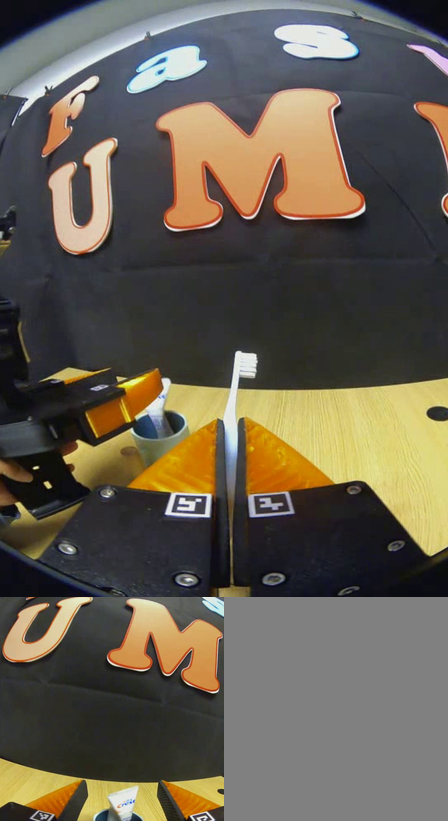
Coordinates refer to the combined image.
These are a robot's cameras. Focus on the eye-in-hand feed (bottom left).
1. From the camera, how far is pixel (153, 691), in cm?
39.4 centimeters
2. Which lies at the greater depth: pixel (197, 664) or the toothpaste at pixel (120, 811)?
Pixel (197, 664)
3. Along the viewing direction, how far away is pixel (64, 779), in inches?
15.3 inches
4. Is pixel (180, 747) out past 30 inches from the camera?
No
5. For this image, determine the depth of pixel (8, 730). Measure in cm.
38.5 centimeters
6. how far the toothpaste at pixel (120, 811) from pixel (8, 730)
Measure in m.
0.451 meters
